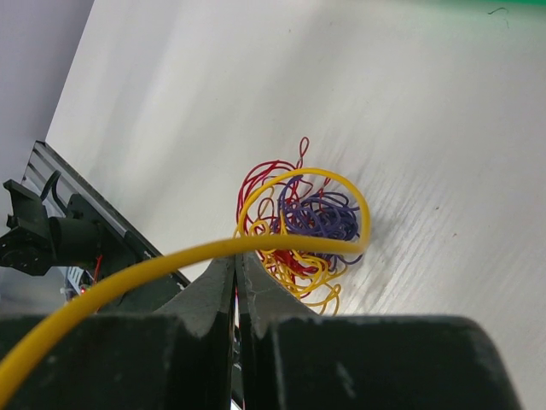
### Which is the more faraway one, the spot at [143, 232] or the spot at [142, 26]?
The spot at [142, 26]

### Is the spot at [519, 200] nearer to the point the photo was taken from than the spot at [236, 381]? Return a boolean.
False

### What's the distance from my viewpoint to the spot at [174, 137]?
16.9 in

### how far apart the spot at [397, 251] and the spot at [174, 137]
11.1 in

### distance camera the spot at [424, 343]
1.3 in

